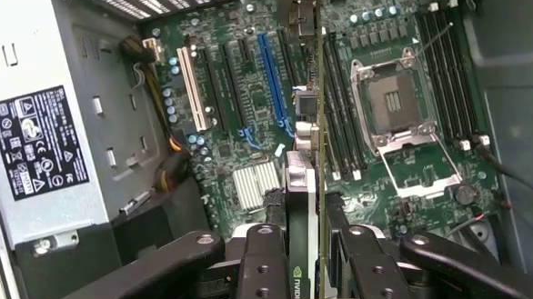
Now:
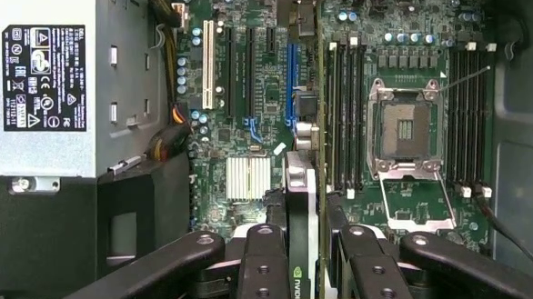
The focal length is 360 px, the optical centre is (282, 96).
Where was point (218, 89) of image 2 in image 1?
[208, 109]
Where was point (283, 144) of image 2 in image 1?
[282, 145]
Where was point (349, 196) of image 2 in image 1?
[356, 178]
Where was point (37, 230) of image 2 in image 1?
[69, 283]
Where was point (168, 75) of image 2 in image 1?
[158, 109]
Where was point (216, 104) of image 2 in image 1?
[210, 124]
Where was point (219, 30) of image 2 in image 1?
[194, 54]
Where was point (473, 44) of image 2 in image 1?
[435, 5]
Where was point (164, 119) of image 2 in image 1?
[164, 150]
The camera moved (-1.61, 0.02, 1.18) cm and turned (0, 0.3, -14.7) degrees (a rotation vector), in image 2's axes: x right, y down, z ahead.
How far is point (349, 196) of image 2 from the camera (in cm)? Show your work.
Same point in image 1: (356, 178)
Lens distortion: small
With the camera's turn undone = (356, 178) rotated by (0, -0.3, 14.7) degrees = (331, 194)
Disparity in x = 331 − 349 = -18 px
Pixels from centre = 331 − 282 = 49 px
Depth = (focal length × move right − pixels from centre × move ahead) / disparity = (360 × (-1.61) − 49 × 1.18) / (-18) = (-579.6 − 57.82) / (-18) = -637.42 / (-18) = 35.4 cm
